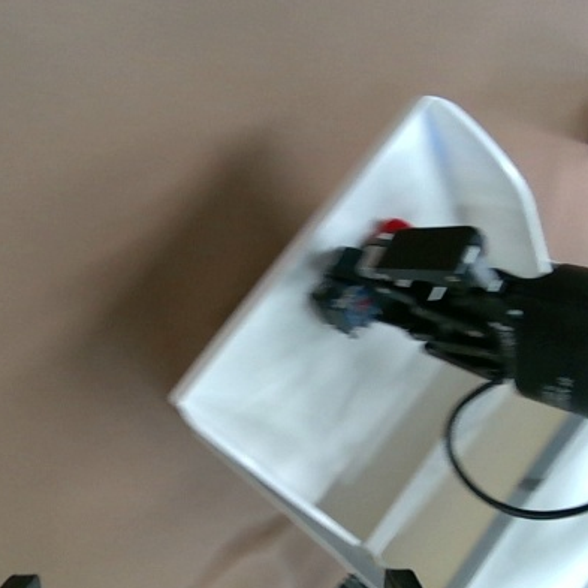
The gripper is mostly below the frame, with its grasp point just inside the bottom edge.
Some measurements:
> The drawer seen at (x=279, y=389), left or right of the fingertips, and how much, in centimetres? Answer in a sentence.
Measured left/right from the fingertips, the drawer seen at (x=279, y=389) sits 2.9 cm right.
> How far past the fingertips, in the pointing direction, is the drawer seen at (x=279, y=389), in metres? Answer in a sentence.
The forward distance from the fingertips along the approach axis to the drawer seen at (x=279, y=389) is 0.271 m.
